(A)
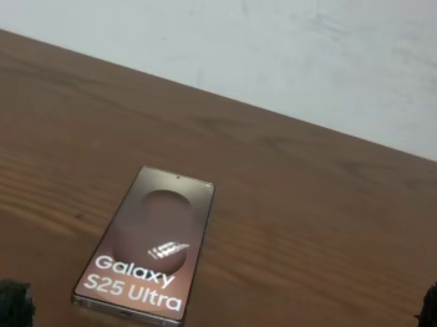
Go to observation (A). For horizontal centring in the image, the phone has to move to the right.
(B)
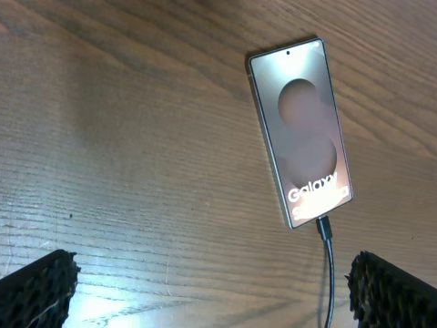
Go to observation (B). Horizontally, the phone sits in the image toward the right.
